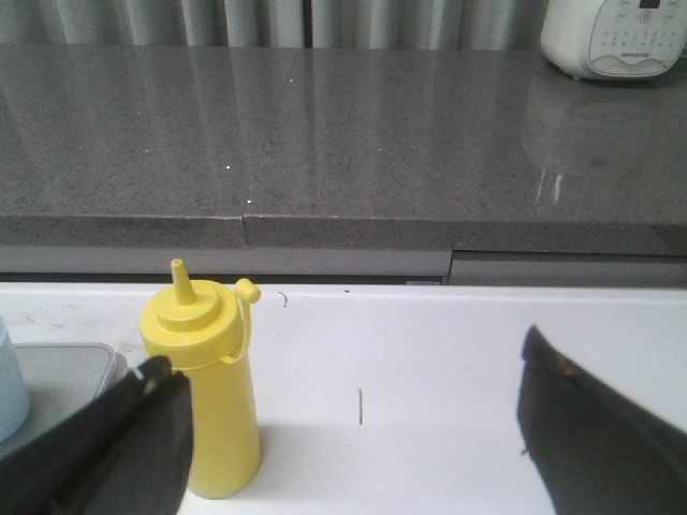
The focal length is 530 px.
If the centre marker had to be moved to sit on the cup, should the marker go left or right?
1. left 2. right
1. left
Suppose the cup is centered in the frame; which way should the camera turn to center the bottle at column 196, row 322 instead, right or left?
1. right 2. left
1. right
